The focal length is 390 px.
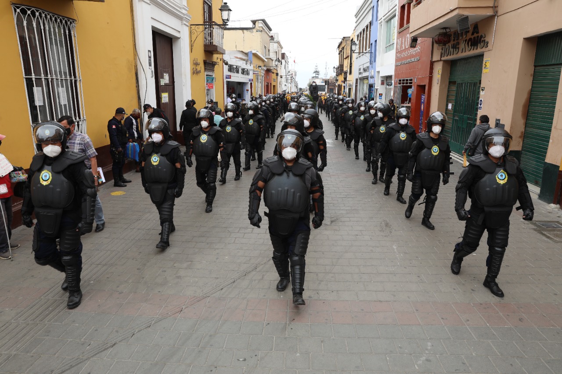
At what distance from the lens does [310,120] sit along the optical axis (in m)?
7.09

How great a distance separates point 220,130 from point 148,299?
4.04 m

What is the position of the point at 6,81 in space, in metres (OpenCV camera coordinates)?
(-4.43, -1.70, 6.34)

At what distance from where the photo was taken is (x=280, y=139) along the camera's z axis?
409cm

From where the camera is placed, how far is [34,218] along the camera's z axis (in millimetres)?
6824

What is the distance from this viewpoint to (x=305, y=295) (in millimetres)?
4453

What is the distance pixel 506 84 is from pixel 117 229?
9.58 m

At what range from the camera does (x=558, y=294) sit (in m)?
4.48

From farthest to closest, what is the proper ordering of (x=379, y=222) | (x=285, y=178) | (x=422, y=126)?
(x=422, y=126)
(x=379, y=222)
(x=285, y=178)

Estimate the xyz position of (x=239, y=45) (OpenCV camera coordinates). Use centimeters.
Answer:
(-531, -1817, 5034)

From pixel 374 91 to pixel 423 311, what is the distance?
1024 inches

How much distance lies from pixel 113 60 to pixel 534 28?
9884 mm

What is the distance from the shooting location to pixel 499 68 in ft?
33.4

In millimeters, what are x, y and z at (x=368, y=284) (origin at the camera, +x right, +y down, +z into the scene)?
(1052, 1170, 4719)

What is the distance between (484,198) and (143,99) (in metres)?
9.86

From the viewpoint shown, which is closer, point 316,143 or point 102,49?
point 316,143

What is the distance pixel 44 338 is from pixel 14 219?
11.5 ft

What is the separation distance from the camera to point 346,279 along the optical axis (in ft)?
15.8

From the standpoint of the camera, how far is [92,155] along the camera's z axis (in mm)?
5629

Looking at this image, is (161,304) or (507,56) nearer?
(161,304)

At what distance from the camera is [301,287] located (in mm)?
4148

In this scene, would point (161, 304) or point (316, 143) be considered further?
point (316, 143)

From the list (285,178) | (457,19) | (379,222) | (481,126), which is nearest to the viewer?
(285,178)
